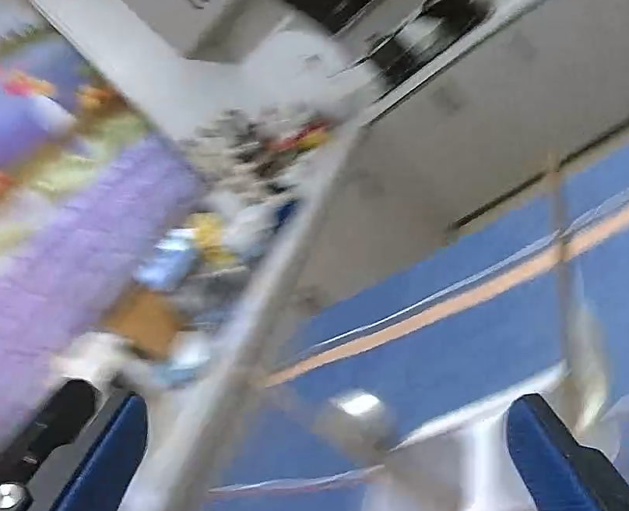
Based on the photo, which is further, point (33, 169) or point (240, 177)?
point (240, 177)

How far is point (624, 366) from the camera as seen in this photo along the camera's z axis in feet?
0.97

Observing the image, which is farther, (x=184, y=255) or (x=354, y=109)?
(x=354, y=109)

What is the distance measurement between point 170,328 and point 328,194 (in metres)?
0.74

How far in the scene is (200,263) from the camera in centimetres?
188.0

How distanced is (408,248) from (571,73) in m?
1.06

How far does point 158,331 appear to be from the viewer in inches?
63.65

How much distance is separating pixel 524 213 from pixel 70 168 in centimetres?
162.0

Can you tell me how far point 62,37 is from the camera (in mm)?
1837

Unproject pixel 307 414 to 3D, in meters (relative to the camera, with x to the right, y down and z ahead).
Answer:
(-0.009, 0.204, 0.590)

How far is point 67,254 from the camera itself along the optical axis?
147.7 centimetres

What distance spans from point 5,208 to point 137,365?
775 millimetres

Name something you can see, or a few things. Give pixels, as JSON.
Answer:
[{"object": "holder", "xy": [460, 503]}]

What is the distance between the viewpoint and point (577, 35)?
1.62 m

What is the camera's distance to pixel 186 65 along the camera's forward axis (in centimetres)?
242.7

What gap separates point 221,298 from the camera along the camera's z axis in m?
1.59

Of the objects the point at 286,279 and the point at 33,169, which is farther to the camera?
the point at 33,169

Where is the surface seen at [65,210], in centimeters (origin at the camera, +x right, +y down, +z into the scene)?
(-88.9, -16.2, 154.2)
